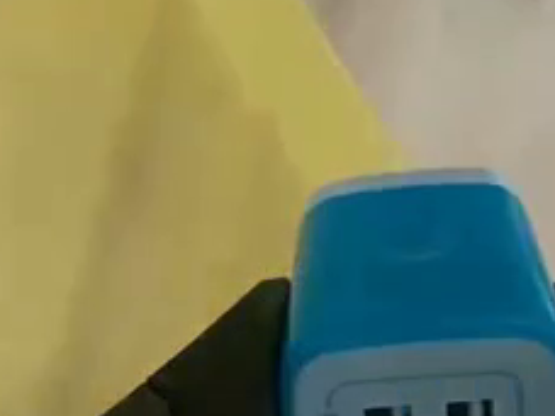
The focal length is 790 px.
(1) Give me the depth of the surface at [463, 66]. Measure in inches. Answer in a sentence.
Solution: The depth is 11.0 inches.
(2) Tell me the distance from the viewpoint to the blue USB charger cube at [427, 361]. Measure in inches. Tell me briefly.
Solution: Roughly 3.1 inches from the viewpoint.
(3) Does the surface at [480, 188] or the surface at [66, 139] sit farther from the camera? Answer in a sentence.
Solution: The surface at [66, 139] lies farther out.
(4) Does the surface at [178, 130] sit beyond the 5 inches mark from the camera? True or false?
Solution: True.
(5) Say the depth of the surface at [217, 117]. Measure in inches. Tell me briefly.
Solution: Maybe 10.4 inches.
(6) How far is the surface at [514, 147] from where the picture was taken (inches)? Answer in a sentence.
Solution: That's 10.9 inches.
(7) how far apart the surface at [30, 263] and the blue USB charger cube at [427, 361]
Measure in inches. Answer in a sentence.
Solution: They're about 7.5 inches apart.
